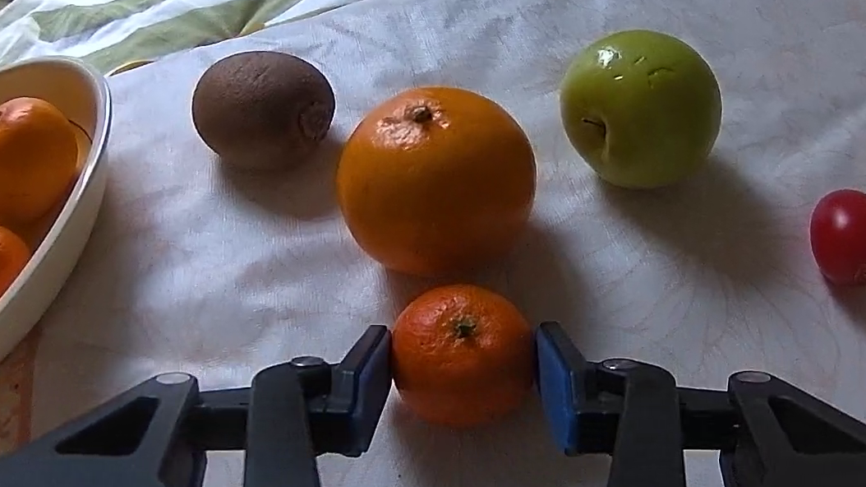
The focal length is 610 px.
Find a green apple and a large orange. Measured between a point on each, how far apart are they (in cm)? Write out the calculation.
Green apple: pixel (639, 95), depth: about 18.2 cm
Large orange: pixel (438, 169), depth: about 16.7 cm
Difference across the image: about 6.6 cm
Depth difference = 18.2 - 16.7 = 1.5 cm
Distance = sqrt(difference across the image^2 + depth difference^2) = sqrt(6.6^2 + 1.5^2) = 6.8 cm
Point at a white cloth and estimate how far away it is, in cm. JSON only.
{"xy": [219, 280], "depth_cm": 19.6}
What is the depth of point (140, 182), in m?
0.233
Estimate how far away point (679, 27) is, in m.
0.274
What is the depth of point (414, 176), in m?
0.167
